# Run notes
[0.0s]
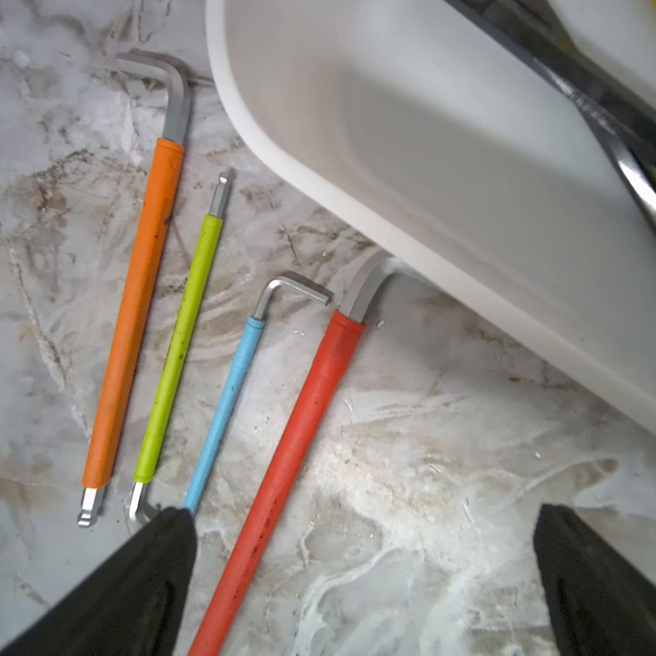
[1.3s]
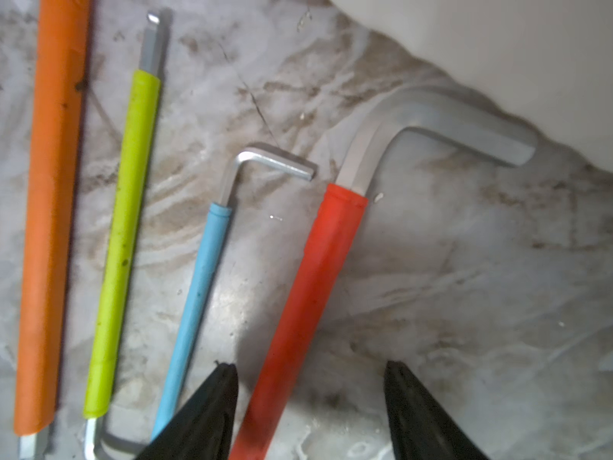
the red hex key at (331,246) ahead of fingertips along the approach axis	0.7 cm
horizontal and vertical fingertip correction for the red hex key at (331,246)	0.5 cm right, 4.7 cm up
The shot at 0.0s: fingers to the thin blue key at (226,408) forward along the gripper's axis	7.5 cm
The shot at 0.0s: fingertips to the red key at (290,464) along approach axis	5.4 cm
